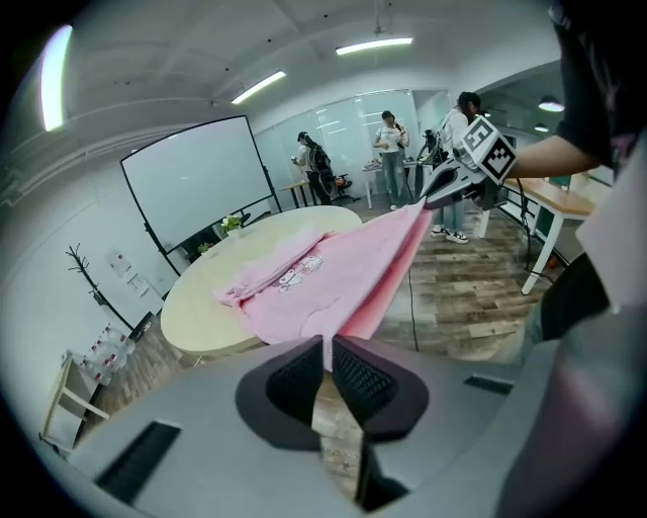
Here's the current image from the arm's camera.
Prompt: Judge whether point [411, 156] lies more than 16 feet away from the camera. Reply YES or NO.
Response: NO

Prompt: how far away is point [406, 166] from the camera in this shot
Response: Looks like 7.0 feet.

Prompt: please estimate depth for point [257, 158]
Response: 4.2 feet from the camera.

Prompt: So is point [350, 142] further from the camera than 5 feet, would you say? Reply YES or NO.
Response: YES

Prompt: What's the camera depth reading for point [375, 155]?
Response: Roughly 9.9 feet from the viewpoint.

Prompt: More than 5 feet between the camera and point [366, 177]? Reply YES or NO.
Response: YES

